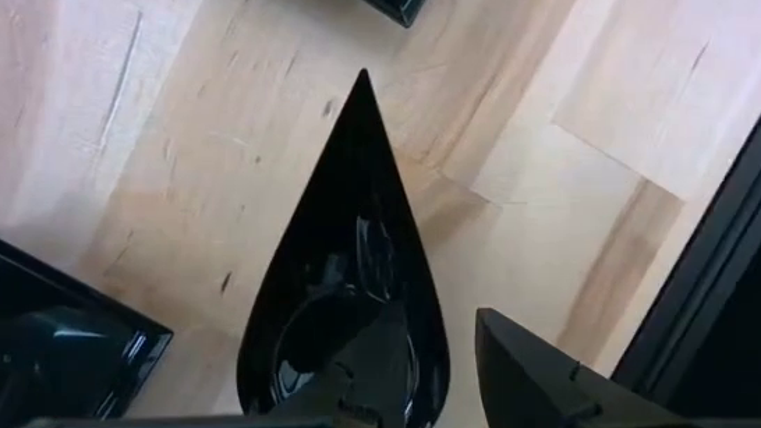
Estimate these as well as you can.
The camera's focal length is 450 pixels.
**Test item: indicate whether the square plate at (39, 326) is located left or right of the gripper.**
Left, I think.

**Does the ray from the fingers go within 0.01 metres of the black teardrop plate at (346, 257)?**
Nope.

